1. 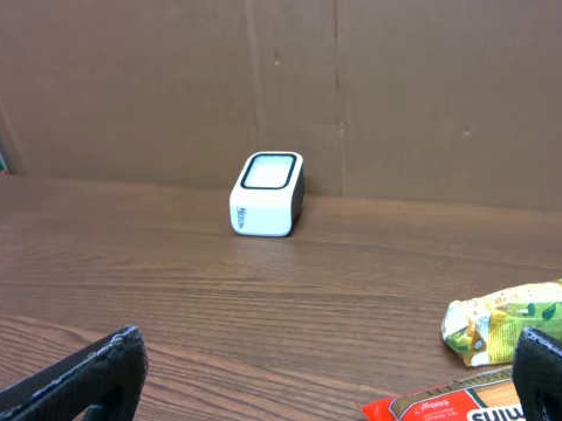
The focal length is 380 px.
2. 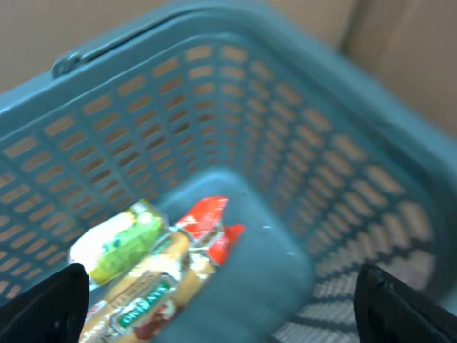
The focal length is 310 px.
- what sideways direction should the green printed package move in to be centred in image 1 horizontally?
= left
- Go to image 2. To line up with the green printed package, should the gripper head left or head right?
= left
